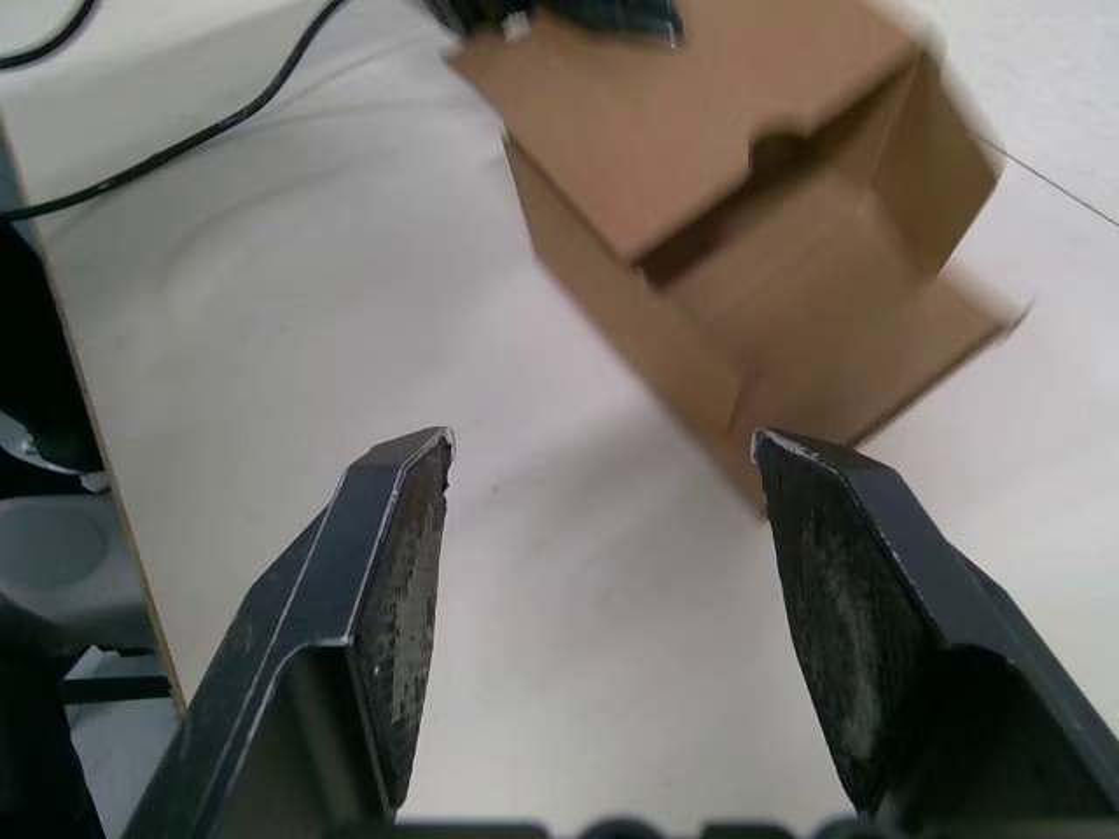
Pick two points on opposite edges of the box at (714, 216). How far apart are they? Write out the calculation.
Actual span ≈ 13.1 cm
Edge pixels: (572, 292), (945, 93)
Span in pixels = √((945 − 572)² + (292 − 93)²) = 423 px
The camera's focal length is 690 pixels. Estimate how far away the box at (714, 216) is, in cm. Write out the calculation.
Distance from the camera = focal length × actual span ÷ span in pixels = 690 × 13.1 ÷ 423 = 21.4 cm
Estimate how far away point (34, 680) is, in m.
0.36
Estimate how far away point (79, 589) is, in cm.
37.3
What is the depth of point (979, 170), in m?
0.20
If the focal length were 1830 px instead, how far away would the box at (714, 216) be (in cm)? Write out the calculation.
Distance from the camera = focal length × actual span ÷ span in pixels = 1830 × 13.1 ÷ 423 = 56.7 cm
